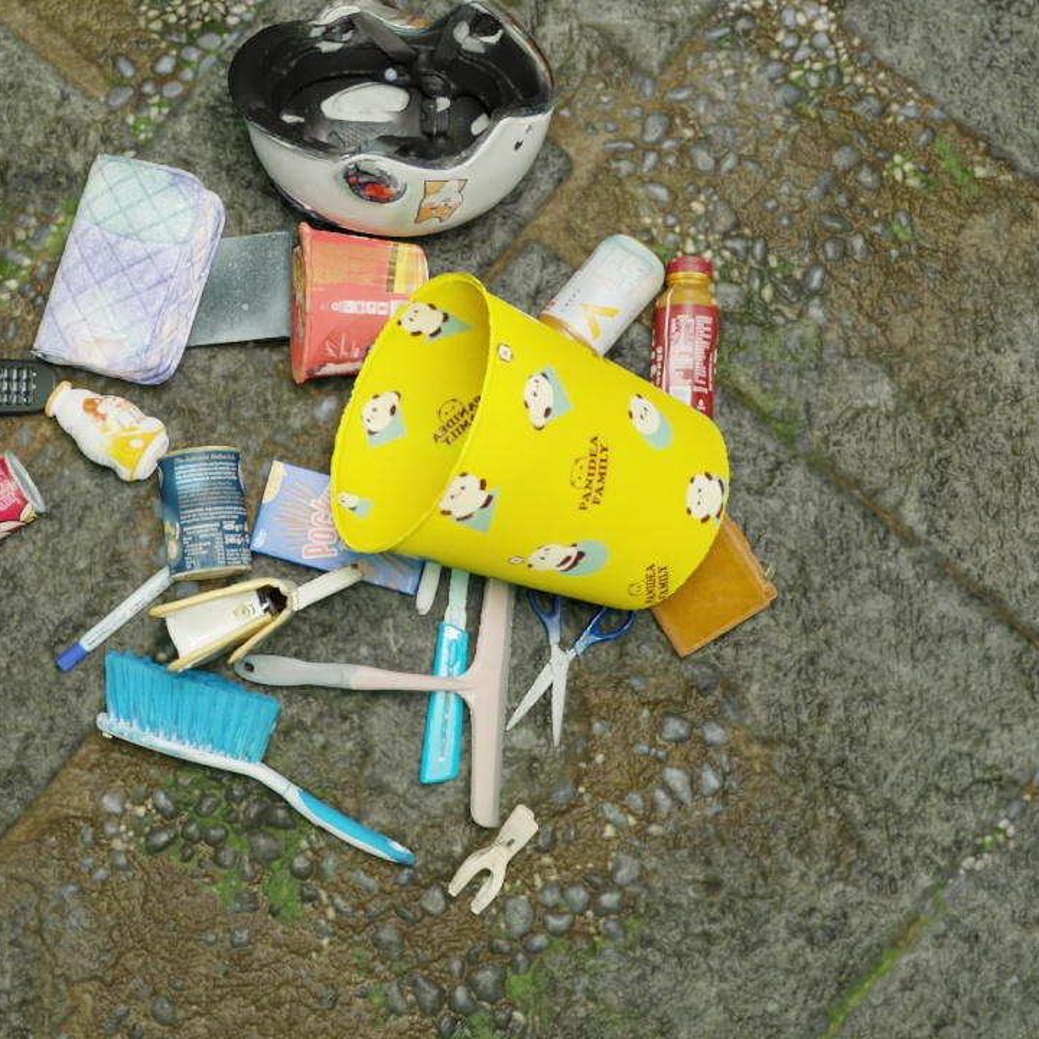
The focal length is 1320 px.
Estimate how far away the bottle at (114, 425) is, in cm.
118.9
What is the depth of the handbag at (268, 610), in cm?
112.7
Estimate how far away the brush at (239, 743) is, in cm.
117.7
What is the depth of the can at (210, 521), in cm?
117.5
